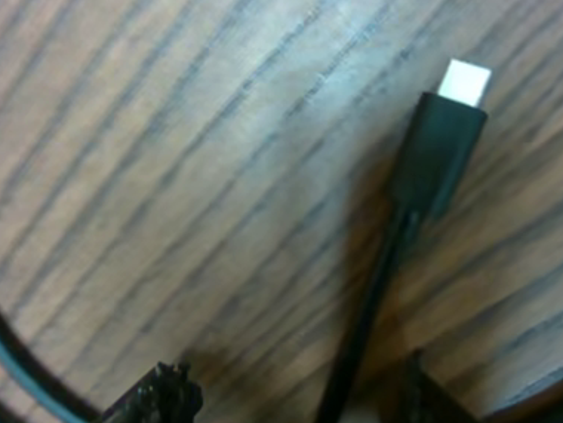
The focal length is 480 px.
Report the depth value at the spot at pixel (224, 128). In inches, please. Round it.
About 4 in
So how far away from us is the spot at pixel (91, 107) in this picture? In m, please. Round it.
About 0.11 m
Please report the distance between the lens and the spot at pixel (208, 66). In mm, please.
About 99 mm
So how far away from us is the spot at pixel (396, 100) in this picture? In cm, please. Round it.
About 9 cm
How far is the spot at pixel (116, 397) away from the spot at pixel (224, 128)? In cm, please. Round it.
About 7 cm
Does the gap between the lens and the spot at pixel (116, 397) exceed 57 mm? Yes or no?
Yes
